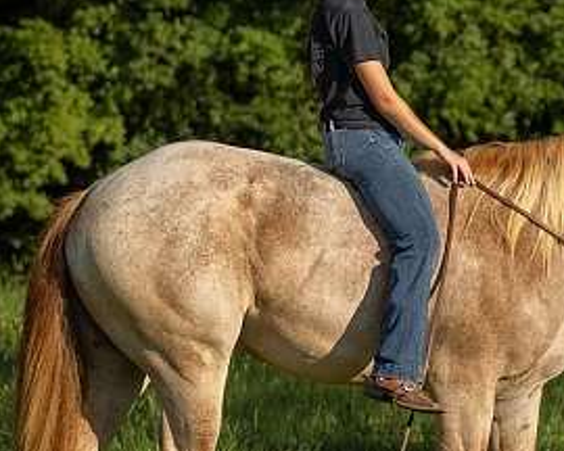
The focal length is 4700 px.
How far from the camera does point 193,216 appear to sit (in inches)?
640

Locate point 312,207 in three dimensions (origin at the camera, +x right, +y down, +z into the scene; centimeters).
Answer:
(11, -6, 1649)

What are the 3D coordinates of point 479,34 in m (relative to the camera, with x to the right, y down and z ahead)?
(2.04, -1.98, 48.61)

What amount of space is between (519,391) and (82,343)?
1591 millimetres

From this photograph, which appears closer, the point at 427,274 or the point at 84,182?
the point at 427,274

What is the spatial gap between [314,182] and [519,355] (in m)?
0.96

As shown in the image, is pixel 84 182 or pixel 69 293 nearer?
pixel 69 293

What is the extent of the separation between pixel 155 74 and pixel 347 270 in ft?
102

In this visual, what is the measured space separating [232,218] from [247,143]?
107ft

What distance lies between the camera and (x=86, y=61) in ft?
156

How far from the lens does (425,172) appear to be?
56.3ft

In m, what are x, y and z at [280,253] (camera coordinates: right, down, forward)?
(0.00, 0.10, 16.41)

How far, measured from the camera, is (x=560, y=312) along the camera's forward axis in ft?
55.5

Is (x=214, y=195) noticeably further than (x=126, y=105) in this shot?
No

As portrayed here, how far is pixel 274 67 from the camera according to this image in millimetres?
47849

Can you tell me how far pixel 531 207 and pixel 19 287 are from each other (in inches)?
907

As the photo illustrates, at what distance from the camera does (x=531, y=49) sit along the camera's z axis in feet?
166

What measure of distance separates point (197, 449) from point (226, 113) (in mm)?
31985

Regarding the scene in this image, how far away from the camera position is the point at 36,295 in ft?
54.4

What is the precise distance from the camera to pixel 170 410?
1638cm

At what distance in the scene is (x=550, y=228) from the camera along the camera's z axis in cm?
1701
